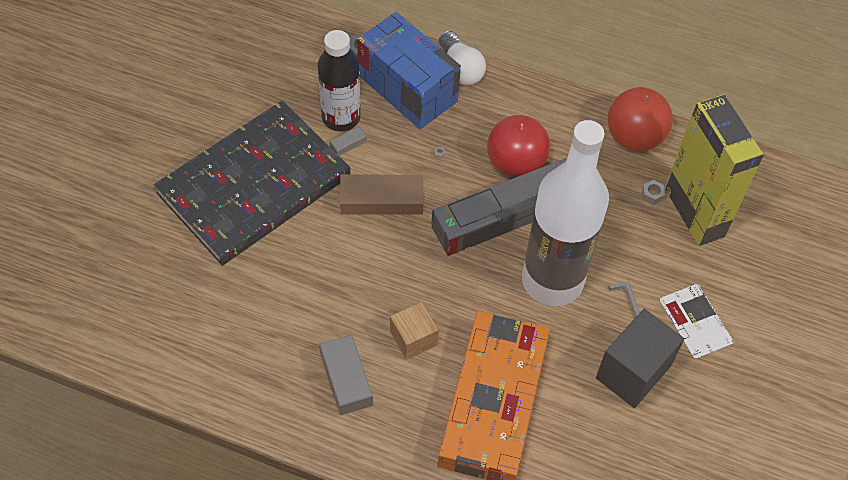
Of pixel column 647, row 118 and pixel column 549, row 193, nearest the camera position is pixel column 549, row 193.
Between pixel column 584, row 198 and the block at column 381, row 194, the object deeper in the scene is the block at column 381, row 194.
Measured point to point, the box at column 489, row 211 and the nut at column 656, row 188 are 0.23 m apart.
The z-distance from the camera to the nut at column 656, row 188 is 1.52 m.
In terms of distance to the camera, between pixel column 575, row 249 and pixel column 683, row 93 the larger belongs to pixel column 683, row 93.
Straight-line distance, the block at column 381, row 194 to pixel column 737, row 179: 0.42 m.
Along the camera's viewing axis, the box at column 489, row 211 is 1.45 m out.
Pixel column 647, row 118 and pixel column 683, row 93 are 1.23 m apart.
